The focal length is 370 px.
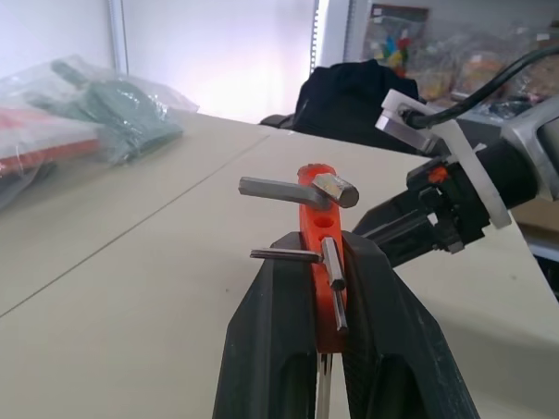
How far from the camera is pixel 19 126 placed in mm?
362

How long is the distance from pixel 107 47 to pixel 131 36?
7.7cm

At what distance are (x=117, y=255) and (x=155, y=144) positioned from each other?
24.6cm

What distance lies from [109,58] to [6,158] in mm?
728

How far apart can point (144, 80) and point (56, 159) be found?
24.4 cm

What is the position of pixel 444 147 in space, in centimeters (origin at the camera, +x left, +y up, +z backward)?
(-9.6, 3.6, -21.0)

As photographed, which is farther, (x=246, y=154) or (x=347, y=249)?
(x=246, y=154)

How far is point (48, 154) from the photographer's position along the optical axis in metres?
0.35

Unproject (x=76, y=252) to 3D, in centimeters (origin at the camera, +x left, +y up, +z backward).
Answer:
(16.6, -3.6, -29.8)

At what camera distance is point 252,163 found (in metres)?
0.52

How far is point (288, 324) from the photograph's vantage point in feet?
0.20

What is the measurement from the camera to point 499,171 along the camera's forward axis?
0.21 metres

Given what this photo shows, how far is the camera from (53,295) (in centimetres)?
25.2

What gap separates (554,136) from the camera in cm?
19.4

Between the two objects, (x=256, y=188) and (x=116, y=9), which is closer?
(x=256, y=188)

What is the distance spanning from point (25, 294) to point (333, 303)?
0.858 ft

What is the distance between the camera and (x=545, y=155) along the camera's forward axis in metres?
0.20

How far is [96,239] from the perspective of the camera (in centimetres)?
31.8

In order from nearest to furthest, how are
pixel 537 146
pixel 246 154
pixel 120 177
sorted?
pixel 537 146, pixel 120 177, pixel 246 154

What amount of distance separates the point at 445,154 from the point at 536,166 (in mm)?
49

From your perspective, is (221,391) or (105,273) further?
(105,273)

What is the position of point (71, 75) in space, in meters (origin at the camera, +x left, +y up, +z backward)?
(0.290, 0.188, -0.511)

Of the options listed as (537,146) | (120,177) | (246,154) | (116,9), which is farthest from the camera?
(116,9)
